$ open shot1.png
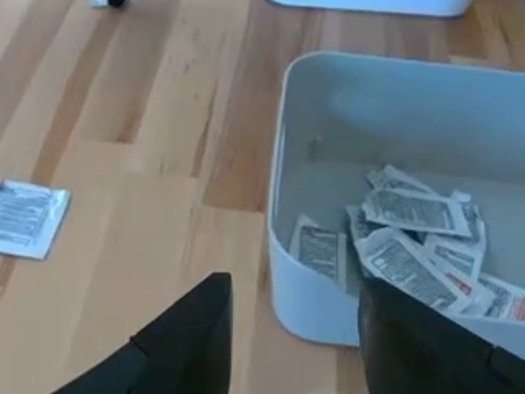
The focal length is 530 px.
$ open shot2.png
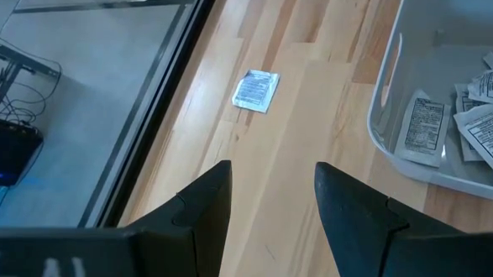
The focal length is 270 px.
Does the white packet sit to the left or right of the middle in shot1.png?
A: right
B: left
A

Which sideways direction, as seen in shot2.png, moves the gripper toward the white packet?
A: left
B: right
B

